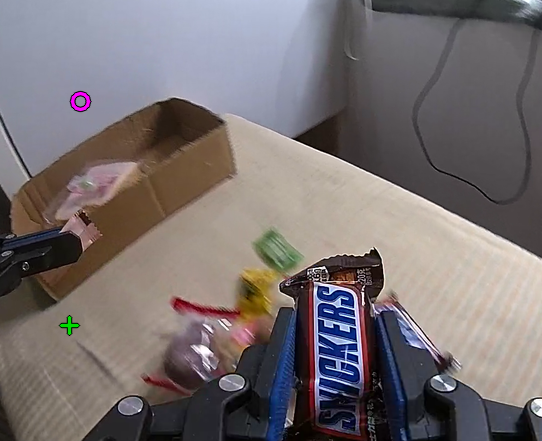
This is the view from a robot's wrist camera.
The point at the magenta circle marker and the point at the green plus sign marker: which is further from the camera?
That would be the point at the magenta circle marker.

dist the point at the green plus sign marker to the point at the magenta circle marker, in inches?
Roughly 10.6 in in a straight line.

